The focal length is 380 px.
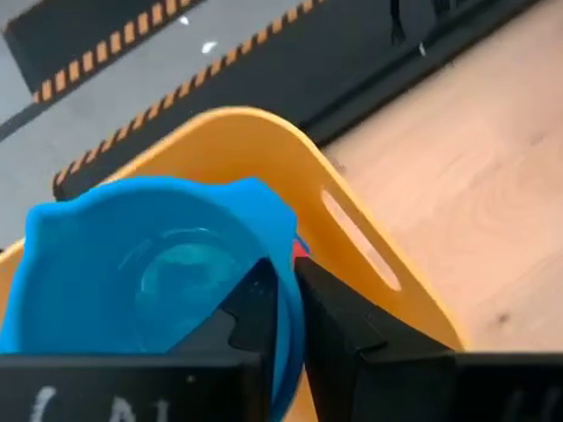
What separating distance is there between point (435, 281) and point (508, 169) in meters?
0.071

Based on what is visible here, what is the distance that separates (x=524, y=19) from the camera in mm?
231

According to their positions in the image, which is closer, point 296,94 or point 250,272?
point 250,272

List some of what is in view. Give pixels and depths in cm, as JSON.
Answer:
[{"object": "light blue measuring cup", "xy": [155, 281], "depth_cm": 12.3}]

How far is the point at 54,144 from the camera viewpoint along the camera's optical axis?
1267mm

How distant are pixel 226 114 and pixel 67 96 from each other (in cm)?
146.0

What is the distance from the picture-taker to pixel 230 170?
160 mm

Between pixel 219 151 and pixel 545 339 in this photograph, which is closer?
pixel 219 151

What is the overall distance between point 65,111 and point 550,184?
1.475 metres

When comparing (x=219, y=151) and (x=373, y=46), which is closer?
(x=219, y=151)

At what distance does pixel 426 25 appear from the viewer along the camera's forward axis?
21.5 centimetres

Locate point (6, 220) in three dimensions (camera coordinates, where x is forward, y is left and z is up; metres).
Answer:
(1.196, 0.924, -0.033)

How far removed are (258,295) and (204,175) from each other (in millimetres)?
89

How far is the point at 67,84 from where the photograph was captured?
134.1 centimetres

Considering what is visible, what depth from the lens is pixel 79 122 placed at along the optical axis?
1284 mm

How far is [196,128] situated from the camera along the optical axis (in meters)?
0.142

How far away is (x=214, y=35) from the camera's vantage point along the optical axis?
1.325 m

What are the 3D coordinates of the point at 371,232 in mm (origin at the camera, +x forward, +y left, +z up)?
(130, -30, -7)
